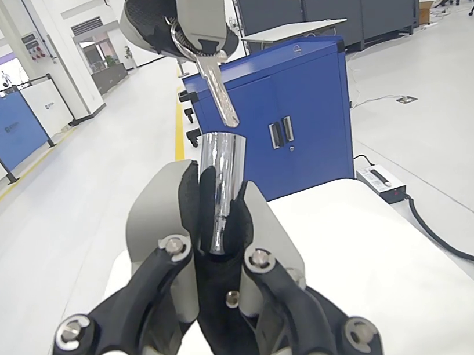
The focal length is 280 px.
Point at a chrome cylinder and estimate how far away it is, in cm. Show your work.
Position in the image: (224, 149)
Edges: (218, 254), (223, 133)
Size in the image = sqrt((223 - 218)**2 + (254 - 133)**2) = 121 px
Actual size ~ 5.0 cm
Depth = focal length * actual size / size in the image = 280 * 5.0 / 121 = 11.6 cm
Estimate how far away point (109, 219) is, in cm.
211.6
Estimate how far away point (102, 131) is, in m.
4.702
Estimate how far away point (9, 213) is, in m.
2.881
